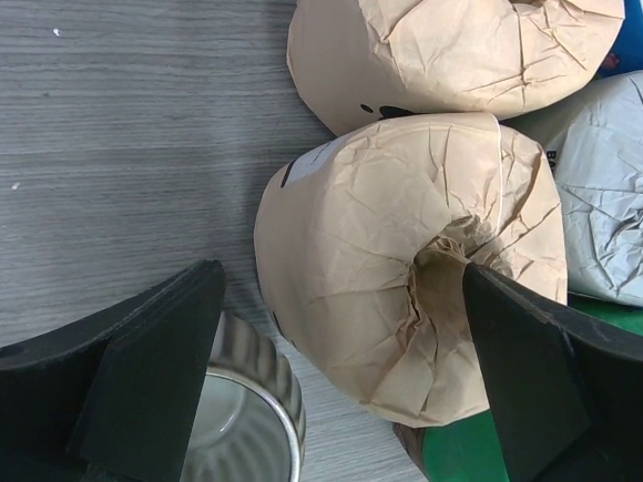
Input: What's the fingertip-to-target distance if the target is the grey roll at x=629, y=205? [m] Just the number.
Output: 0.108
Input: How far must the arm move sideways so the gripper is aligned with the green roll at x=467, y=451? [m] Just the number. Positive means right.
Output: 0.051
